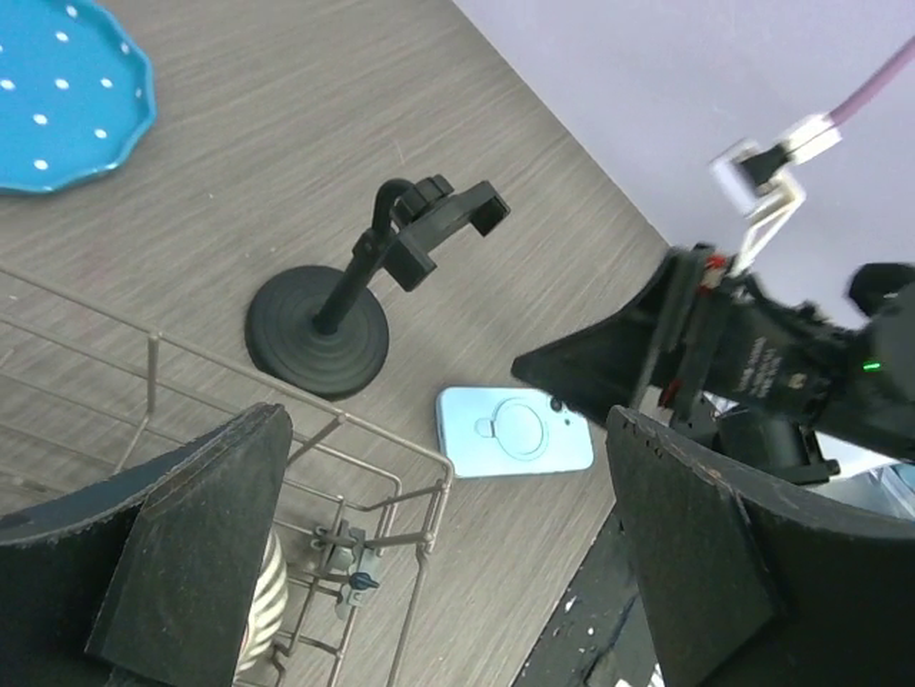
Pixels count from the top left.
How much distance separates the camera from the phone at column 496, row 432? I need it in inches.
Roughly 18.7 inches.

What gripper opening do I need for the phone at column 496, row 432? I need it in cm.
That'd be about 7.5 centimetres.

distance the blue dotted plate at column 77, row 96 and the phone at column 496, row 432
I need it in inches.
The distance is about 16.4 inches.

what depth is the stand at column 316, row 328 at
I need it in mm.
Its depth is about 426 millimetres.

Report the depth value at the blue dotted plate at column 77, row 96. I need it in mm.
Roughly 417 millimetres.

